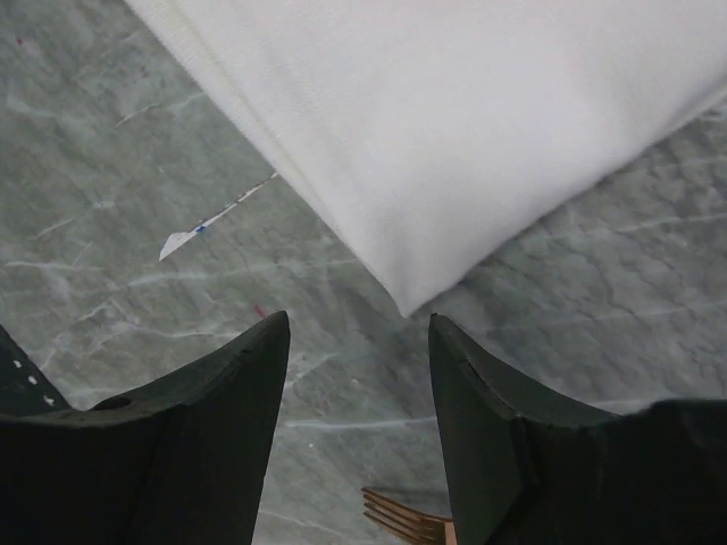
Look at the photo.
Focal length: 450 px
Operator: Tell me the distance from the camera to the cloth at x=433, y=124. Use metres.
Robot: 0.149m
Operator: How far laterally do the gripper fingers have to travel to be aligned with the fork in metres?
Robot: Right: 0.026m
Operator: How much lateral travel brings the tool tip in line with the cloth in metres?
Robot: Right: 0.025m
